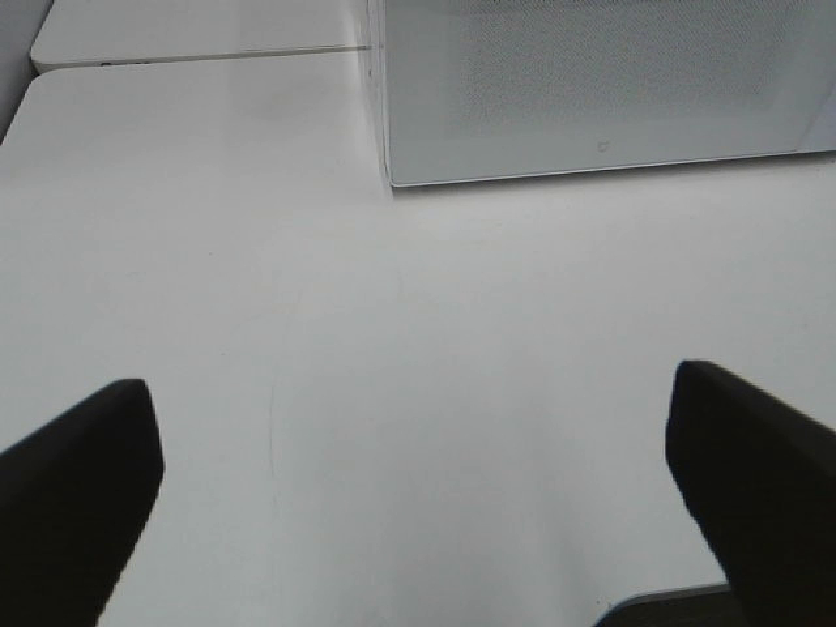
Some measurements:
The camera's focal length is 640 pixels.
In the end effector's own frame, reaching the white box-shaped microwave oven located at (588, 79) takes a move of 134 millimetres to the right, 45 millimetres up and 401 millimetres forward.
